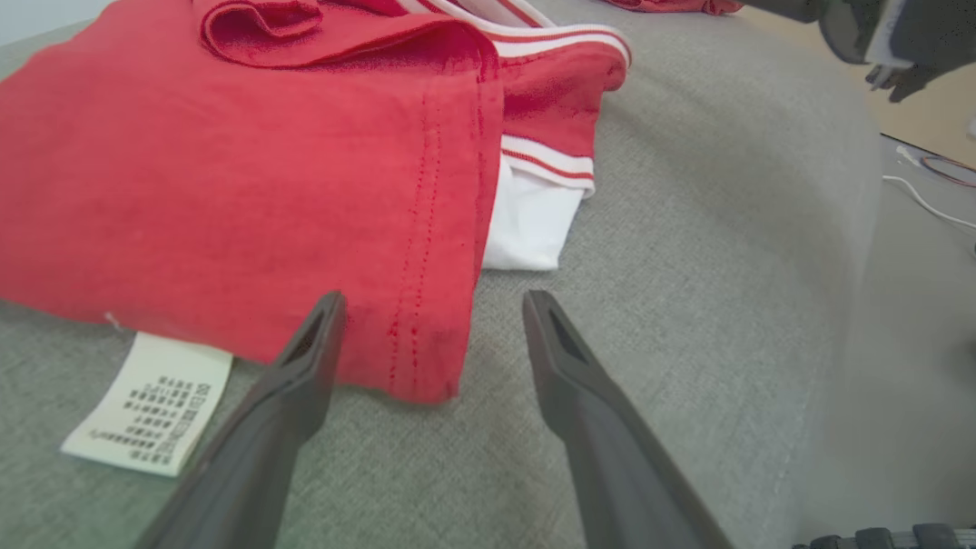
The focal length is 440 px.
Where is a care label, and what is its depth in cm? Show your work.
Position in the image: (140, 433)
Edges: (117, 466), (183, 343)
Size in the image = sqrt((183 - 117)^2 + (466 - 343)^2) = 140 px
Real size: about 3.2 cm
Distance from the camera = focal length * real size / size in the image = 440 * 3.2 / 140 = 10.1 cm
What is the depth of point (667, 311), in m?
0.142
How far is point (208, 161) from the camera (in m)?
0.142
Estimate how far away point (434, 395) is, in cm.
11.4
